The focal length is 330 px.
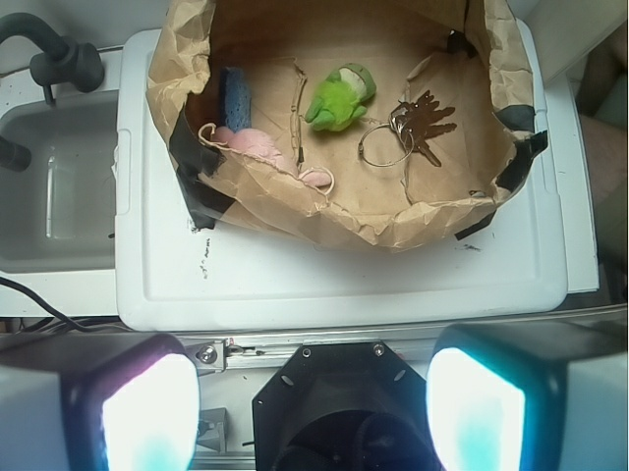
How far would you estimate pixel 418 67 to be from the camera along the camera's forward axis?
27.8 cm

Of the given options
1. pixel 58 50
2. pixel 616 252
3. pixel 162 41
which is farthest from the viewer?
pixel 616 252

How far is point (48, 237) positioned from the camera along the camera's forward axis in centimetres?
30.0

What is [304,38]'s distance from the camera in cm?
29.7

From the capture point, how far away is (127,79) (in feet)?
0.99

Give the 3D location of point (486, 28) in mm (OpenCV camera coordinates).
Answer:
(120, -135, 193)

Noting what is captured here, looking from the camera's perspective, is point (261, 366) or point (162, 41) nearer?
point (162, 41)

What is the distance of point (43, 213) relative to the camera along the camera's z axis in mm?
303

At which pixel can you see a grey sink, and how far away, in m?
(55, 195), 0.304 m

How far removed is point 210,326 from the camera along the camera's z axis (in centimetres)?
27.8

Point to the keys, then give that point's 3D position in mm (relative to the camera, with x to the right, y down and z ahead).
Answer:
(425,120), at (113, -108, 287)

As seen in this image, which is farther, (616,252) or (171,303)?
(616,252)

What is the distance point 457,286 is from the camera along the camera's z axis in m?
0.28

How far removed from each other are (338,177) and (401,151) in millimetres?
63

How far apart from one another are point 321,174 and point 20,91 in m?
0.34

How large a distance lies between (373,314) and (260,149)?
165 mm

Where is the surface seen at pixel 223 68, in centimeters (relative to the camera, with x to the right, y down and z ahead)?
(-6.8, -15.5, 28.5)

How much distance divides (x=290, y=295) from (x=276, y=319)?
23 millimetres

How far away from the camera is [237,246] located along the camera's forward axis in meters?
0.28
